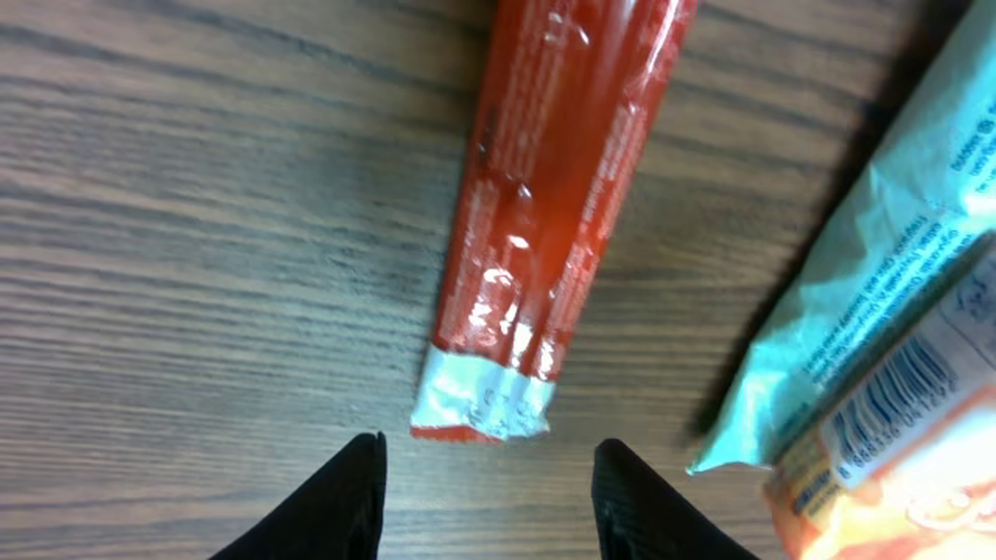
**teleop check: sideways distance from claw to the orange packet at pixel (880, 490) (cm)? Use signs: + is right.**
8.2

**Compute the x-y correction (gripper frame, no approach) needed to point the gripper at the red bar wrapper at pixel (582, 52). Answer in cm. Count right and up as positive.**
1.4, 7.1

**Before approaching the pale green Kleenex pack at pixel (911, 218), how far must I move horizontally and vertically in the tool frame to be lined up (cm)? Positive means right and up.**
7.5, 4.4

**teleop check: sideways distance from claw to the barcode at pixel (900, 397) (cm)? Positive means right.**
8.1

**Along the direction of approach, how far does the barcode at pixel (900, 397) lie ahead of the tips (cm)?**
0.9

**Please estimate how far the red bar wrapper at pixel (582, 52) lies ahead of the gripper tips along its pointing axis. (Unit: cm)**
1.5

